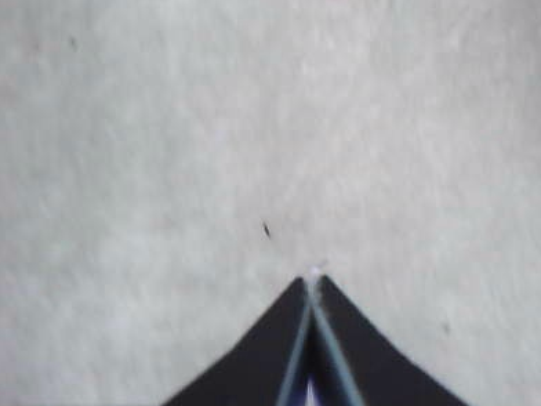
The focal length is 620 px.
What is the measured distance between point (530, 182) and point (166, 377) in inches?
8.43

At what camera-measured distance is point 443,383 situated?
11.73 inches

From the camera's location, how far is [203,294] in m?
0.342

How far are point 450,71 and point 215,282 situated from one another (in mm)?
166

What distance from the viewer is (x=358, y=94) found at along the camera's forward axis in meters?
0.321

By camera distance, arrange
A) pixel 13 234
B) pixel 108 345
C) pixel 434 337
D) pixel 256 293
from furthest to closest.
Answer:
pixel 13 234
pixel 108 345
pixel 256 293
pixel 434 337

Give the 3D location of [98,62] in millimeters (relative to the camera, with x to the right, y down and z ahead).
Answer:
(-101, -83, 373)

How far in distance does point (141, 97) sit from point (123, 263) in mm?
95

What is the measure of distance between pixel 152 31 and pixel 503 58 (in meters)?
0.196

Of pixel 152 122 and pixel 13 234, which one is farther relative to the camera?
pixel 13 234

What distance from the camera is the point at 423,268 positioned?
305 mm

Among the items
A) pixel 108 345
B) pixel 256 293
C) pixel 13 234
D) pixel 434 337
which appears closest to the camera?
pixel 434 337

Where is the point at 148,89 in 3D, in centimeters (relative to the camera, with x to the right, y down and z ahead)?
(-7.0, -6.6, 36.1)

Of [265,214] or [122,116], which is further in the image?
[122,116]

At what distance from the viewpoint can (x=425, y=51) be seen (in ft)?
1.020

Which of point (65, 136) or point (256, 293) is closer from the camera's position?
point (256, 293)

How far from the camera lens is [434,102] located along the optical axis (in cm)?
30.8

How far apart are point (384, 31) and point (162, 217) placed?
15.8 centimetres

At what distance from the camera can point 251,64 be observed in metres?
0.341

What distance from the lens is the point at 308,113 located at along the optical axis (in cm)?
32.9

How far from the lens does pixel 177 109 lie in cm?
35.4

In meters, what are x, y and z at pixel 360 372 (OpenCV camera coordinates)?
(0.013, 0.024, 0.090)

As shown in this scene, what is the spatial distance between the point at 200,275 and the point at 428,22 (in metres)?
0.180
